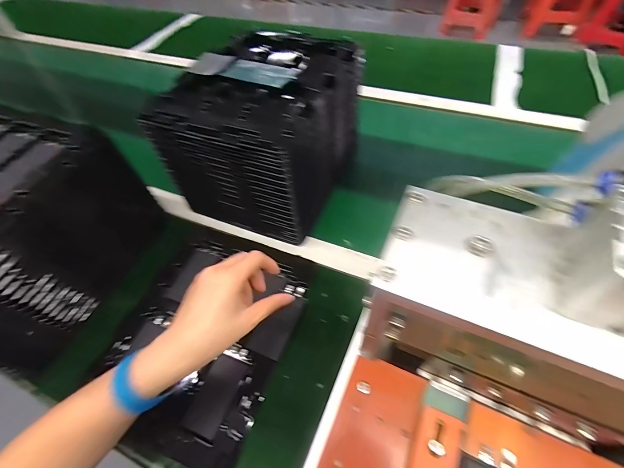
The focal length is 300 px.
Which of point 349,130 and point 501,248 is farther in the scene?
point 349,130

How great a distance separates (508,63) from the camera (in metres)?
0.71

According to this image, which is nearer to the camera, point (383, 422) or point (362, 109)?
point (383, 422)

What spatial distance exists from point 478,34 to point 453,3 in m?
0.29

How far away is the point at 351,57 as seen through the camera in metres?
0.45

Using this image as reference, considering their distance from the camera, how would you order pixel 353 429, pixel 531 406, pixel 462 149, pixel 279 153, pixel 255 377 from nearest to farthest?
pixel 531 406 → pixel 353 429 → pixel 279 153 → pixel 255 377 → pixel 462 149

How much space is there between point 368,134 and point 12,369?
64.6 cm

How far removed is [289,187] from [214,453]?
30.5 centimetres

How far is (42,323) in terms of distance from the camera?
0.39 meters

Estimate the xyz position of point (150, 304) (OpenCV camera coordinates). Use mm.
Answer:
(-227, 99, 428)

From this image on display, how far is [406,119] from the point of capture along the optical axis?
60.2 centimetres

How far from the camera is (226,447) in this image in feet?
1.06

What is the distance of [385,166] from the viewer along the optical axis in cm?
63.4

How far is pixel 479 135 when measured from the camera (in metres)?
0.60

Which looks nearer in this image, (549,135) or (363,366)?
(363,366)

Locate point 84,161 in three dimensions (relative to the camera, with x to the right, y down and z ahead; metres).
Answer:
(-0.292, -0.093, 0.390)

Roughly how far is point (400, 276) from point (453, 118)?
548 mm

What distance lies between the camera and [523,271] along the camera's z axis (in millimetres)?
162

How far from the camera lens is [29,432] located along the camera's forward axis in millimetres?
278

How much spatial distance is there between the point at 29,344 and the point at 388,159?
643mm

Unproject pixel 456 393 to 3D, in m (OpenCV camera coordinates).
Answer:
(0.113, 0.125, 0.239)

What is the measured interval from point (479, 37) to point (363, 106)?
2366 mm

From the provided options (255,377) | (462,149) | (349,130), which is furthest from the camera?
(462,149)
